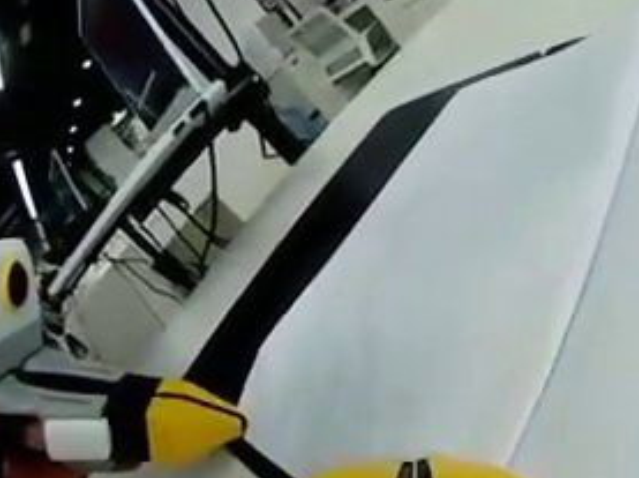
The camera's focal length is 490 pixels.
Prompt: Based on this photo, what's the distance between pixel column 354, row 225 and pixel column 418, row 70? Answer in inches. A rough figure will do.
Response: 11 inches

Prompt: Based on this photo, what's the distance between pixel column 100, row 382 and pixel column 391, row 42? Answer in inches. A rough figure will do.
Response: 126 inches

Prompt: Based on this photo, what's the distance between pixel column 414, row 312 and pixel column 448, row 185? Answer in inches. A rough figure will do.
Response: 4 inches

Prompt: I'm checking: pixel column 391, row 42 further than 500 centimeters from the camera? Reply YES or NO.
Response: NO

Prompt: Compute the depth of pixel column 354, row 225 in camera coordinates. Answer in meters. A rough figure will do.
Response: 0.32 meters

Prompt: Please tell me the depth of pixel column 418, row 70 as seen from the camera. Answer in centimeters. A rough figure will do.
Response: 51 centimeters

